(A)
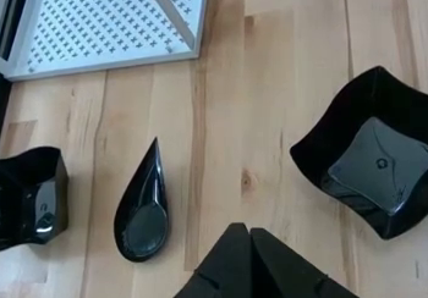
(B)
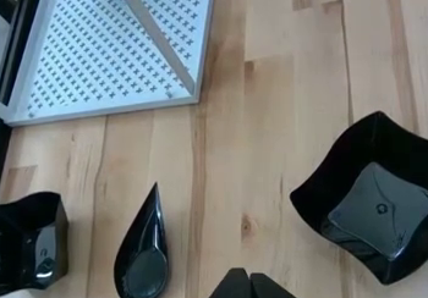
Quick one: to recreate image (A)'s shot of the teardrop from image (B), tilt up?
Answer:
no
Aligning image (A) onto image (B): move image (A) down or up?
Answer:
down
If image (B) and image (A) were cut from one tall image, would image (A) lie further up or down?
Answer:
down
